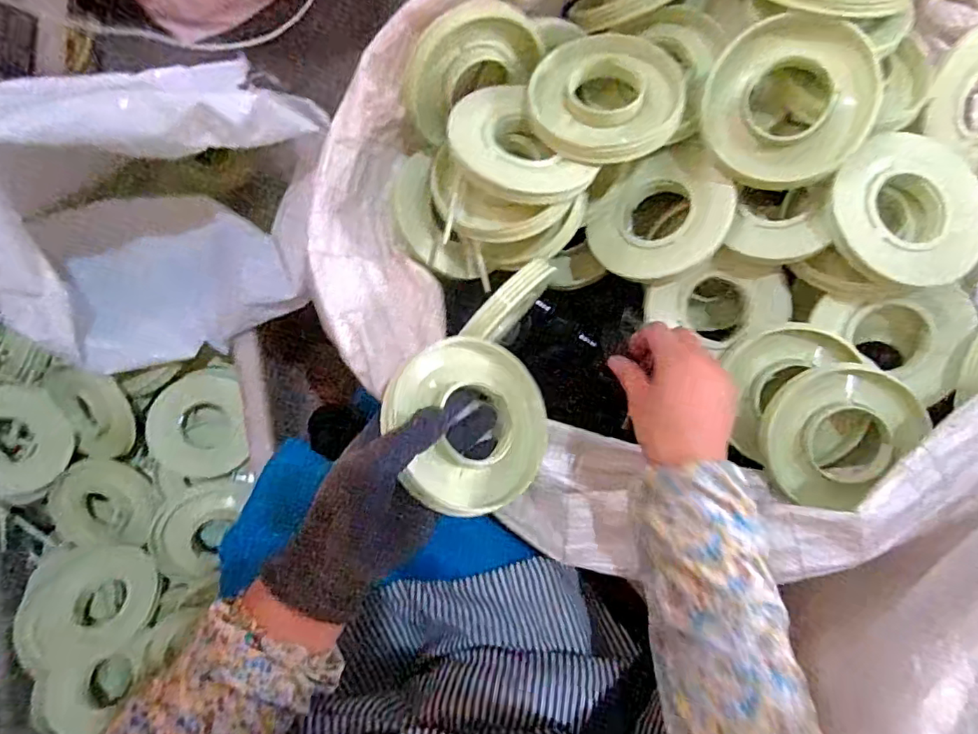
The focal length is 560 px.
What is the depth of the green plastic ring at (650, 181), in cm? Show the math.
Endpoints: (598, 263), (709, 156)
True size ≈ 13.9 cm
Size in pixels = √((709 - 598)² + (263 - 156)²) = 154 px
Distance = focal length · true size / size in pixels = 560 · 13.9 / 154 = 50.5 cm
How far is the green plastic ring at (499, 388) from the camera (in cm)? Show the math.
Endpoints: (463, 336), (463, 518)
True size ≈ 13.6 cm
Size in pixels = 518 - 336 = 182 px
Distance = focal length · true size / size in pixels = 560 · 13.6 / 182 = 41.8 cm
